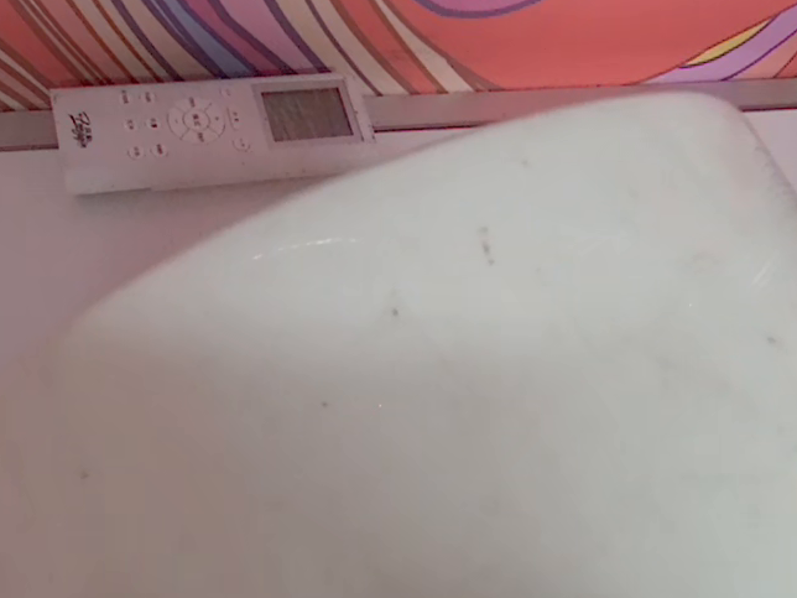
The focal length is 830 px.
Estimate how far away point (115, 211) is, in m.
0.39
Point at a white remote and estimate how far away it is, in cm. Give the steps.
Position in the image: (182, 134)
Opposite edges: (57, 142), (367, 124)
Apparent size = √((367 − 57)² + (142 − 124)²) = 311 px
True size ≈ 15.0 cm
Depth = focal length × true size ÷ apparent size = 830 × 15.0 ÷ 311 = 40.0 cm
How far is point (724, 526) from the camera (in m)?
0.11
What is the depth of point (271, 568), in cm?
11.2
